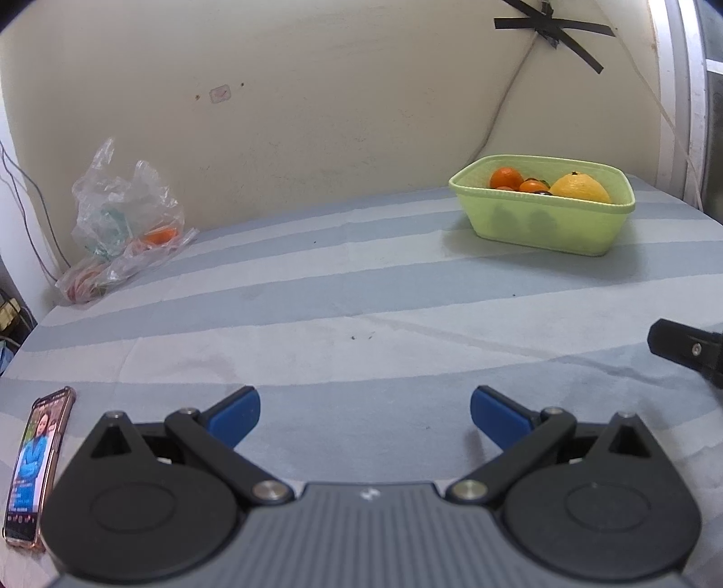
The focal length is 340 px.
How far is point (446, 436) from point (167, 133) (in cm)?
57.5

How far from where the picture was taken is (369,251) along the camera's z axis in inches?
12.58

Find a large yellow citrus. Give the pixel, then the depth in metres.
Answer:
[581,190], 0.232 metres

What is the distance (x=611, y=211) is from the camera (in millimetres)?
202

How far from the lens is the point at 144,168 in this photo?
417 millimetres

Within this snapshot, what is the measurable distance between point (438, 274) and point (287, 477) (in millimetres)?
187

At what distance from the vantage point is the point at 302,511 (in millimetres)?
55

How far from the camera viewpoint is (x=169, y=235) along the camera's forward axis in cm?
46.2

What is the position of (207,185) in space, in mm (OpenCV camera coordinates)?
(-269, -209, 483)

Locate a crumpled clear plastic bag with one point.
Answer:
[122, 221]

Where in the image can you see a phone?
(39, 466)

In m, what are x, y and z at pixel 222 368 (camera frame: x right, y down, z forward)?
(-0.105, 0.040, 0.222)

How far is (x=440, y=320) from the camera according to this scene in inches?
8.72

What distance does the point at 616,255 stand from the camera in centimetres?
24.1

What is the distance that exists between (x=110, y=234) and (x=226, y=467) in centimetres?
56.7

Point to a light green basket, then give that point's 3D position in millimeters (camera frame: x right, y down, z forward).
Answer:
[551, 226], at (150, -71, 244)

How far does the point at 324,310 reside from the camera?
0.25m

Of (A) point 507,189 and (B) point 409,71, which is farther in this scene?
(B) point 409,71

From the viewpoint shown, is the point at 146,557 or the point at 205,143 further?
the point at 205,143

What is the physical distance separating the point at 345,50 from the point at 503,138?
0.27 m

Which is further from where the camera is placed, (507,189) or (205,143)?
(205,143)
